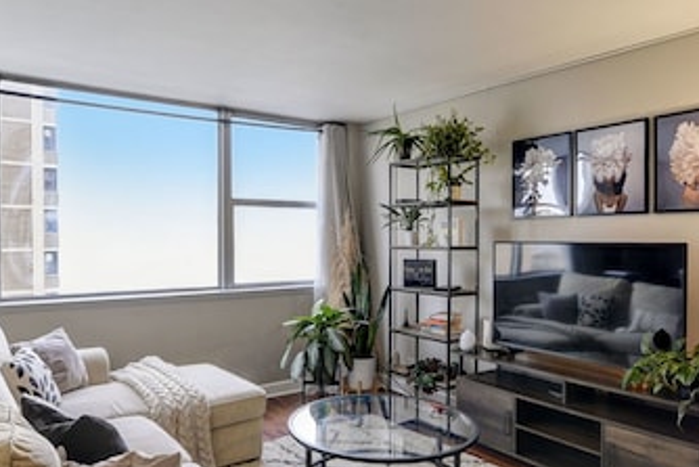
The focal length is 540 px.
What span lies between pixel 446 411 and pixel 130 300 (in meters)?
2.37

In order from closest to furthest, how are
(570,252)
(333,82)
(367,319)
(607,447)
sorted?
(607,447) < (570,252) < (333,82) < (367,319)

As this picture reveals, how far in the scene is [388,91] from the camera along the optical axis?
398cm

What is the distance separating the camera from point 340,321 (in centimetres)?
427

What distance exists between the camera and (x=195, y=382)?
317 centimetres

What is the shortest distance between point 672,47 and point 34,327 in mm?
4150

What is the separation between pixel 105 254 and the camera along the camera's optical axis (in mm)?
3923

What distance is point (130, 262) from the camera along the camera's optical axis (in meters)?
4.03

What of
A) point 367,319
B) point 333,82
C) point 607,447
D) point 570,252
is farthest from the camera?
point 367,319

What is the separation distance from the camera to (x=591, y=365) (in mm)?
3092

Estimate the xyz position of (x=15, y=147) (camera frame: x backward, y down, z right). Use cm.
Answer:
(-354, -57, -222)

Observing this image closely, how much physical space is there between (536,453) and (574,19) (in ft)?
7.50

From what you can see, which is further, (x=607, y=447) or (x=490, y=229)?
(x=490, y=229)

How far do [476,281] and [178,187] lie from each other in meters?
2.39

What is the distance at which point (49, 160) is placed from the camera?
3676 millimetres

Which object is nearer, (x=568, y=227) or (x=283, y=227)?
(x=568, y=227)

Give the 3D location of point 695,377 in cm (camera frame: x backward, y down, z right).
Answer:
(-233, 61, 145)

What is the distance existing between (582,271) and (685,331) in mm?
592

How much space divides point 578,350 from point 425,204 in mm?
1370

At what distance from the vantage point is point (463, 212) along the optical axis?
398 cm

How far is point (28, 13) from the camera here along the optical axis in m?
2.53

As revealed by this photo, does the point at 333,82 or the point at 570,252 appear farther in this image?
the point at 333,82

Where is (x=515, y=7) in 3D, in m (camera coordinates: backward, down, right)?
(-2.55, -1.03, 0.76)
